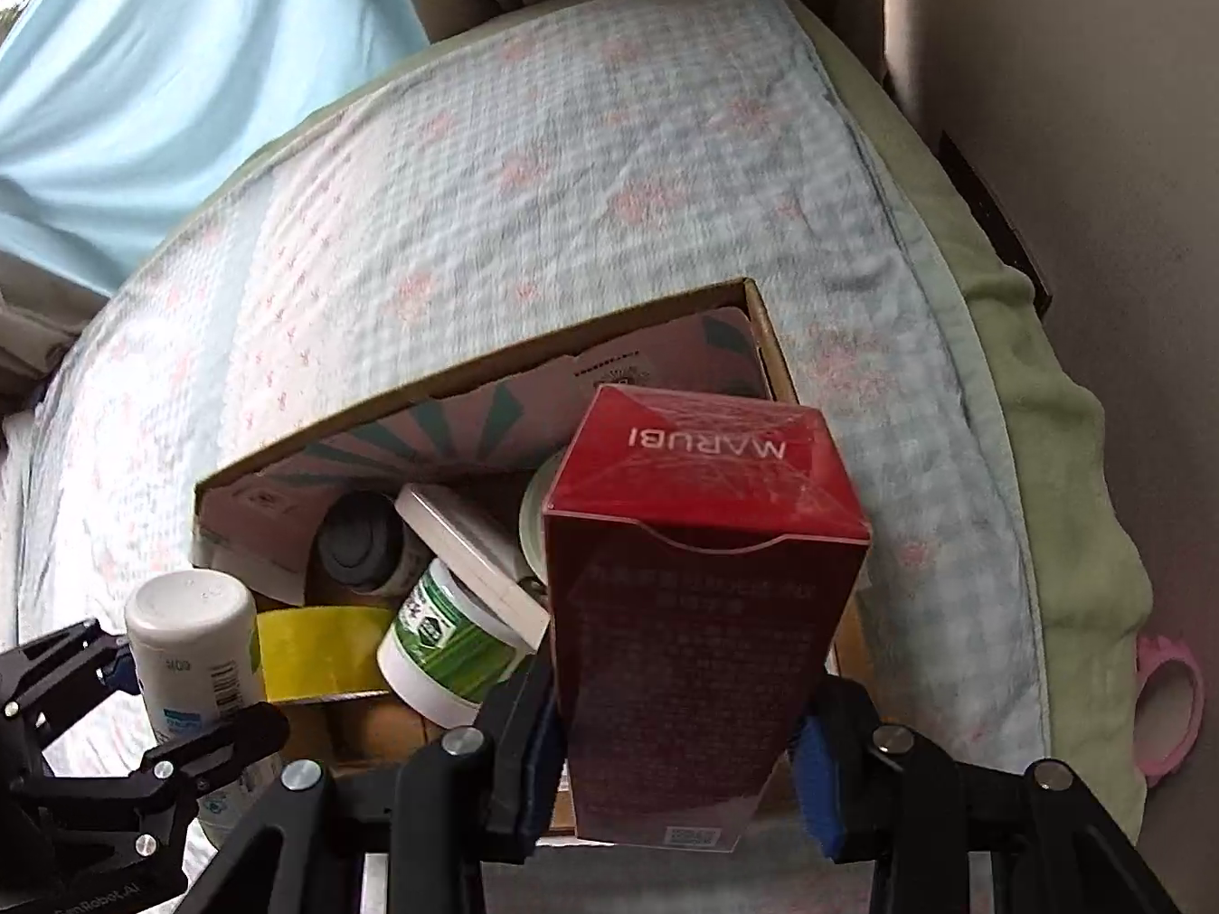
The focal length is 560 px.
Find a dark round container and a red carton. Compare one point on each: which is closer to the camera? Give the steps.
Dark round container: at (357, 546), depth: about 25.3 cm
Red carton: at (703, 601), depth: about 7.5 cm
Comparison: 7.5 < 25.3
Answer: red carton
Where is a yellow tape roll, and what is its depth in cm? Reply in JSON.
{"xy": [325, 653], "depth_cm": 21.1}
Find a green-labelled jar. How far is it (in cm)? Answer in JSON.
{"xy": [449, 642], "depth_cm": 21.3}
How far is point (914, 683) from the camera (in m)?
0.225
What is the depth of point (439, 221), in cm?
35.6
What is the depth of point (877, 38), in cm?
48.6
